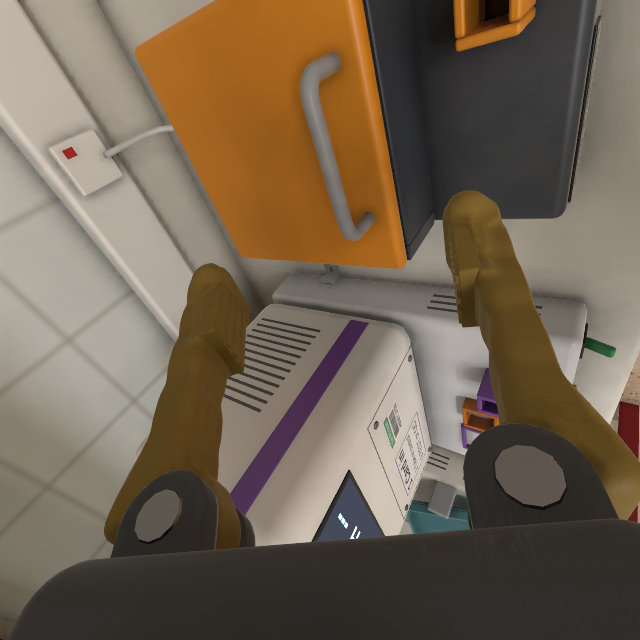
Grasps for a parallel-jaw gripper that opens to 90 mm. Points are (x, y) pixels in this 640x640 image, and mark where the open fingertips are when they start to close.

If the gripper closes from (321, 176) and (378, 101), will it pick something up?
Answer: Yes

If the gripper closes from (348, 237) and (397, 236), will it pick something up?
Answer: No

